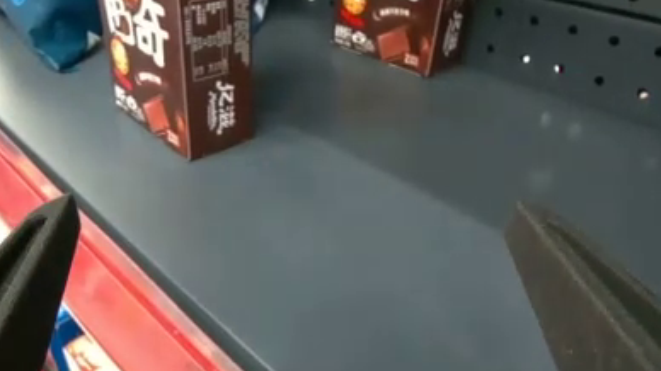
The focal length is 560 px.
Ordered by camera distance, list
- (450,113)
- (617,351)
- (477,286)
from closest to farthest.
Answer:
(617,351) → (477,286) → (450,113)

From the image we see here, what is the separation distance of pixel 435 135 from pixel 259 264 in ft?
0.517

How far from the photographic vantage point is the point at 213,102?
12.70 inches

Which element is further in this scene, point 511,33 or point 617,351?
point 511,33

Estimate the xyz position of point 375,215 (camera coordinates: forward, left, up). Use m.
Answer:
(0.293, -0.022, -0.016)

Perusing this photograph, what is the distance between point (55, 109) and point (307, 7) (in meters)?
0.248

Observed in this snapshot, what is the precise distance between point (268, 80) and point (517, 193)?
0.190 metres

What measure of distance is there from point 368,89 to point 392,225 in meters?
0.149

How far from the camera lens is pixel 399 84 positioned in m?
0.418

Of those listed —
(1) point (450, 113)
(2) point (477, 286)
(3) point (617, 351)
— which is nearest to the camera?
(3) point (617, 351)

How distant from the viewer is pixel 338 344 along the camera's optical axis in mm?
225

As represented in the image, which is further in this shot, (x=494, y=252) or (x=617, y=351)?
(x=494, y=252)

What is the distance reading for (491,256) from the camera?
0.902ft

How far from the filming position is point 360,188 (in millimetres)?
311

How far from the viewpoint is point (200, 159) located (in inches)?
12.69

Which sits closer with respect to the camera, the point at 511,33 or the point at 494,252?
the point at 494,252

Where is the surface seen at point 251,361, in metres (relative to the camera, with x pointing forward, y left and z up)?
(0.217, 0.032, -0.071)

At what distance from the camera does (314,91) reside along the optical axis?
40.1 cm

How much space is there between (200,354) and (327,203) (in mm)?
108

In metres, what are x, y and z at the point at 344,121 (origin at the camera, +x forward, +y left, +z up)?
(0.367, -0.008, 0.041)

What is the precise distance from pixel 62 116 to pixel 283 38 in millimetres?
198

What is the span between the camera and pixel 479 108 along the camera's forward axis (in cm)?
39.3

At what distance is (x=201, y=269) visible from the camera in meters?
0.251
